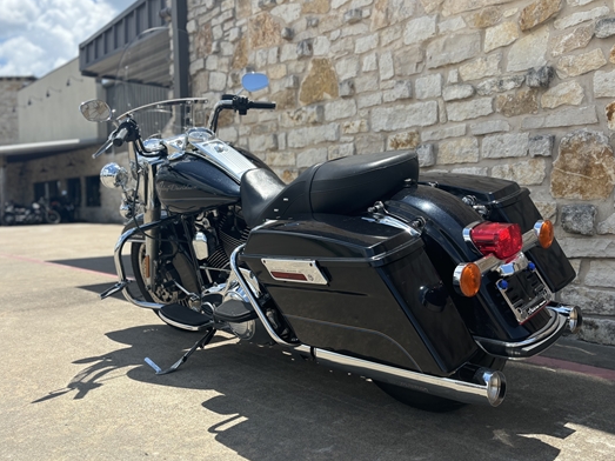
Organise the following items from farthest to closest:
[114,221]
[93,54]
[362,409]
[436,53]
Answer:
[114,221] → [93,54] → [436,53] → [362,409]

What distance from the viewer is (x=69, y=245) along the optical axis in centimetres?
1181

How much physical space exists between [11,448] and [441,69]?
3.85 meters

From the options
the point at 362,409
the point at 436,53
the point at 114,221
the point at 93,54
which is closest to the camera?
the point at 362,409

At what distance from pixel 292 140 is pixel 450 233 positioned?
3.99m

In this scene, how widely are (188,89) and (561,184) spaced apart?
495 cm

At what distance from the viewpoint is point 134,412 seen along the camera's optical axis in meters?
3.01

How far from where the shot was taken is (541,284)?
2.69 m

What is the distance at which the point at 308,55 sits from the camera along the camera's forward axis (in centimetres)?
605

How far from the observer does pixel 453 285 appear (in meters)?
2.32

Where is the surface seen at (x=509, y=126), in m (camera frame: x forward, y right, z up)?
(4.41, 1.45, 0.75)

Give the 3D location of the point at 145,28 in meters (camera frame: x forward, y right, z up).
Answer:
(11.01, -2.86, 3.56)

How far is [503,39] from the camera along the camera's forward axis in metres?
4.43

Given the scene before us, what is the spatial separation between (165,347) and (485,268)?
2.47m

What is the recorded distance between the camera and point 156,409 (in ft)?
9.94

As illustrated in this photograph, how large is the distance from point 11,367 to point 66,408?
88cm

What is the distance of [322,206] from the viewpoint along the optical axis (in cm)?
269

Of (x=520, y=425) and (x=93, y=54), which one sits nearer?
(x=520, y=425)

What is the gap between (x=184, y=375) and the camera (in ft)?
11.6

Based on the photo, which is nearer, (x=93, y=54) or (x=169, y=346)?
(x=169, y=346)

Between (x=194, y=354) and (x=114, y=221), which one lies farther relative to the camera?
(x=114, y=221)

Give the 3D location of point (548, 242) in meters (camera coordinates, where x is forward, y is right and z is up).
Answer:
(2.85, 1.12, -0.06)

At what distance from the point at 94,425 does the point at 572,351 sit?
2840 mm
